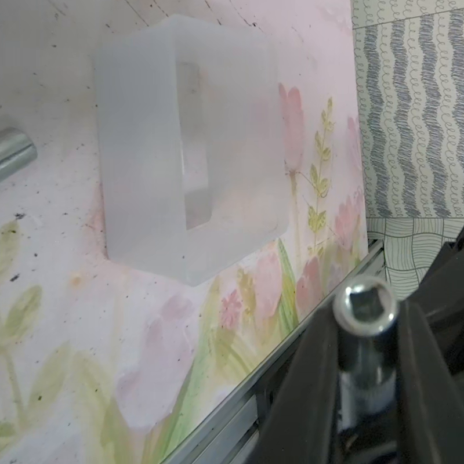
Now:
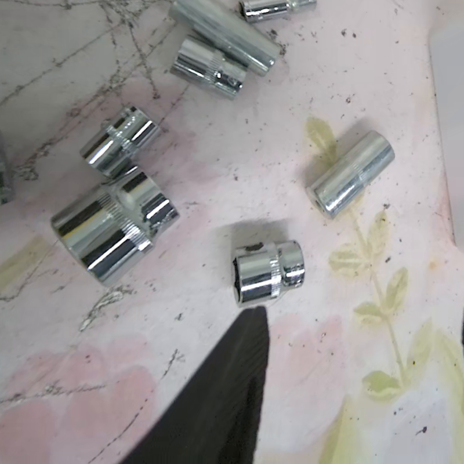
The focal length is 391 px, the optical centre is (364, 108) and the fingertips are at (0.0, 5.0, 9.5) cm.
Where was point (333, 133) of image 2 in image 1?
out of view
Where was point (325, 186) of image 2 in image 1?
out of view
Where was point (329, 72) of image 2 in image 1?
out of view
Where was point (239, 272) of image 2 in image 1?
out of view
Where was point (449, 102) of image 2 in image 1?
[111, 113]
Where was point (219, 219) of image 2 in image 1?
out of view
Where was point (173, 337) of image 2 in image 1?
out of view
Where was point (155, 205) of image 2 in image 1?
out of view
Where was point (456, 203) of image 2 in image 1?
[111, 214]
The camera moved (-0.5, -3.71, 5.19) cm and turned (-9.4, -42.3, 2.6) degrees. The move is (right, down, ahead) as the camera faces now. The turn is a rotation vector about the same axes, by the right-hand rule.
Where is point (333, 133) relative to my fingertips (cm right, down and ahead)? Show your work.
In image 1: out of view, so can't triangulate
Estimated depth ~ 21.1 cm
Right of the camera ~ -1.7 cm
Down from the camera ~ 1.2 cm
From the fingertips = (right, down, depth) - fingertips = (-1.7, 1.2, 21.1) - (0.0, 5.0, 9.5) = (-1.7, -3.8, 11.6) cm
Would closing now pinch that exact spot? no
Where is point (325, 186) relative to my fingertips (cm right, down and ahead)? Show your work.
In image 1: out of view, so can't triangulate
Estimated depth ~ 19.6 cm
Right of the camera ~ -2.0 cm
Down from the camera ~ 3.7 cm
From the fingertips = (right, down, depth) - fingertips = (-2.0, 3.7, 19.6) - (0.0, 5.0, 9.5) = (-2.0, -1.3, 10.1) cm
Would closing now pinch that exact spot? no
